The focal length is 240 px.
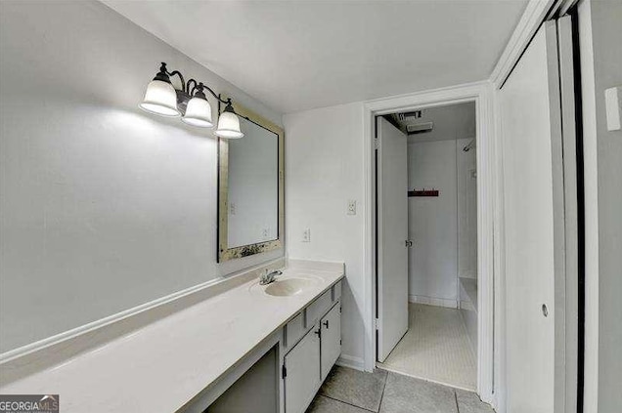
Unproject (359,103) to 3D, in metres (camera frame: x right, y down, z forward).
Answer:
(0.39, -0.84, 1.94)

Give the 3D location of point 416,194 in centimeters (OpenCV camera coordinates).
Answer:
(147, -17, 336)

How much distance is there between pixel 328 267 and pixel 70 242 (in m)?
1.57

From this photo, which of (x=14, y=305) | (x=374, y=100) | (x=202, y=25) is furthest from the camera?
(x=374, y=100)

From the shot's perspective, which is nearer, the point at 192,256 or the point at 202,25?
the point at 202,25

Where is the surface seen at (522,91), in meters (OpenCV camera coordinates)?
(1.01, -0.55, 1.15)

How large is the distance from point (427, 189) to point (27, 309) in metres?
3.60

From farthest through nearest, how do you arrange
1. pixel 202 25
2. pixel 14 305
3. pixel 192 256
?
pixel 192 256, pixel 202 25, pixel 14 305

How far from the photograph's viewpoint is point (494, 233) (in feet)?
5.13

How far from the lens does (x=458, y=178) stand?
313cm

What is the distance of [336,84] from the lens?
167 centimetres

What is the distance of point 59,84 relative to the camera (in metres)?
0.86

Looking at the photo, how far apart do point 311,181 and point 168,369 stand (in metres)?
1.59

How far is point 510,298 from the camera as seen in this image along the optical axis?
1.37 meters

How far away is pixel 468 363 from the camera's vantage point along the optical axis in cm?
197

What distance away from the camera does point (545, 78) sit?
92 cm

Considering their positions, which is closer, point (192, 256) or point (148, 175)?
point (148, 175)

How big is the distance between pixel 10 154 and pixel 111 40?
23.9 inches

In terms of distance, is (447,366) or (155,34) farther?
(447,366)

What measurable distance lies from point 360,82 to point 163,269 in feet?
5.38

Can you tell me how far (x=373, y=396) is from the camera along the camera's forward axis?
164cm

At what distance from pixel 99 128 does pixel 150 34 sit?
1.80 feet

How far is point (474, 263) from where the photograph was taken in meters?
2.99
